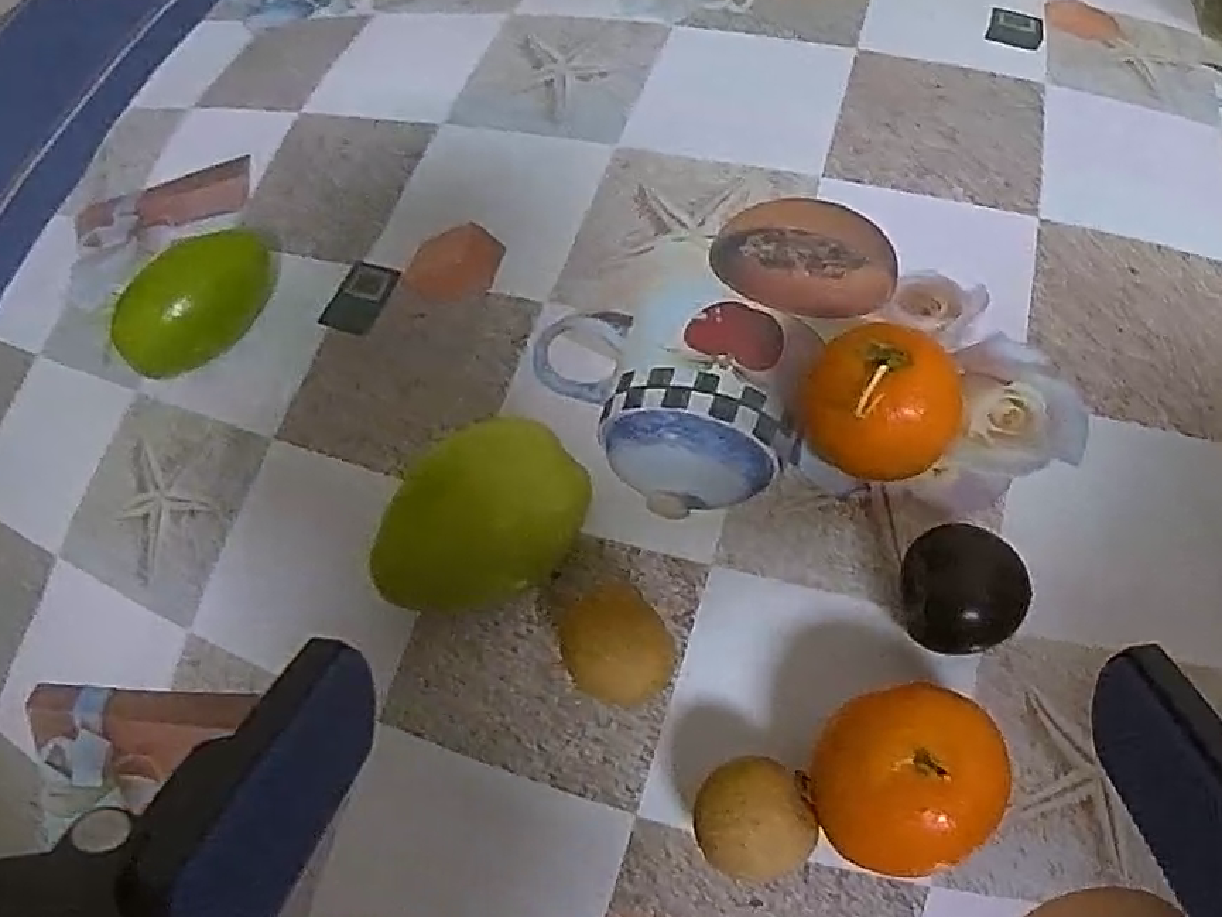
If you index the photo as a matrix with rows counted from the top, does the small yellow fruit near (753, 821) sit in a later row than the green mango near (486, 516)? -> Yes
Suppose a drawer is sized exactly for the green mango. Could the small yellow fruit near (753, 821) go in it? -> Yes
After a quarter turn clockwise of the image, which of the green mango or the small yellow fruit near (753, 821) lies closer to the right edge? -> The green mango
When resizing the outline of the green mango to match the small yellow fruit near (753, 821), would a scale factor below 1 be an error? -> No
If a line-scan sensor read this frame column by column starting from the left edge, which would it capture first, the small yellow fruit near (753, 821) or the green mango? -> The green mango
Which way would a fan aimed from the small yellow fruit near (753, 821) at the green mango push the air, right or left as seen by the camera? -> Left
